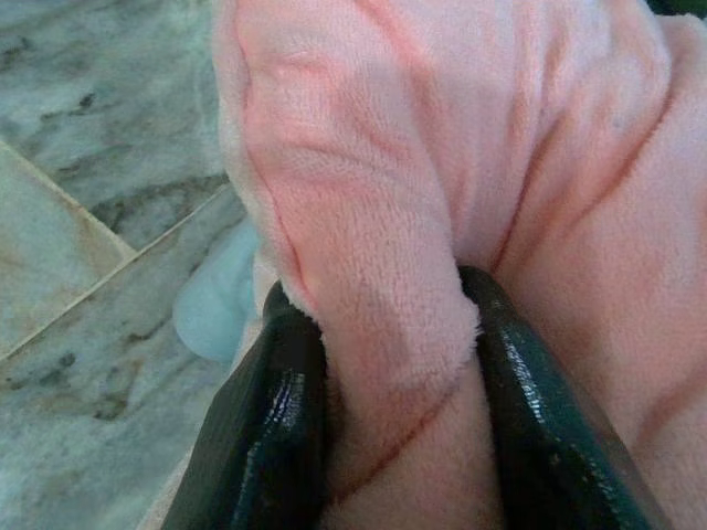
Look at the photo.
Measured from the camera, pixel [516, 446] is 5.7 cm away.
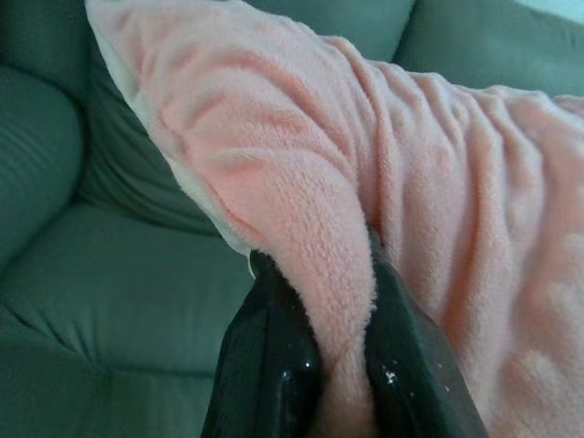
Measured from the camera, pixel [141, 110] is 12.1 cm away.
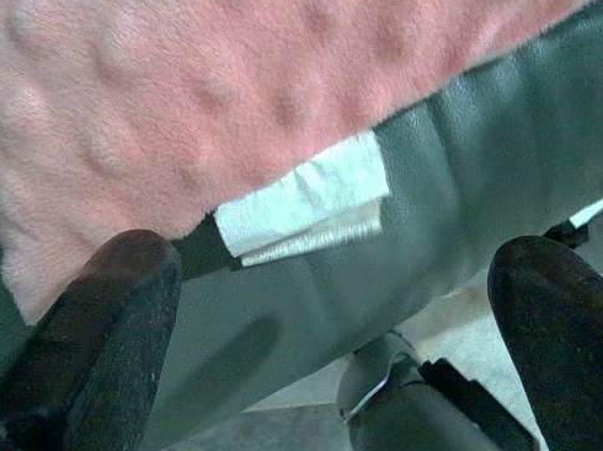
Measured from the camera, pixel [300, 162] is 12.8 cm away.
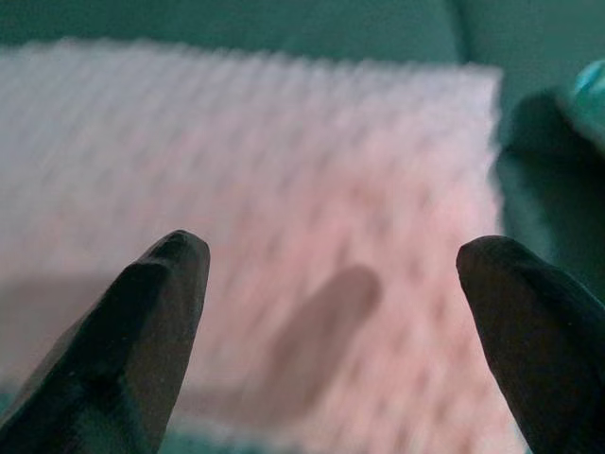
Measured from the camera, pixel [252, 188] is 14.8 cm away.
